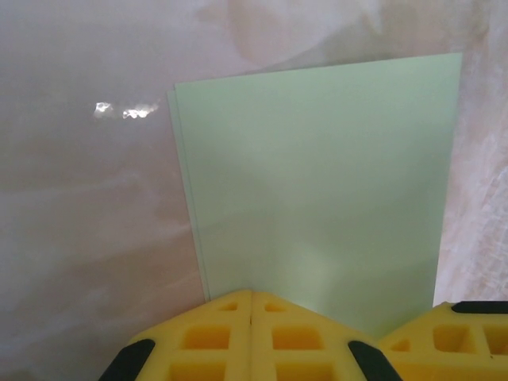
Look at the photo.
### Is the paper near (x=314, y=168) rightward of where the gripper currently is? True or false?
true

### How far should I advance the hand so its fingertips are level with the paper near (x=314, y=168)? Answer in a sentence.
Along the gripper's pointing direction, the paper near (x=314, y=168) lies ahead of the fingertips by 0.015 m.

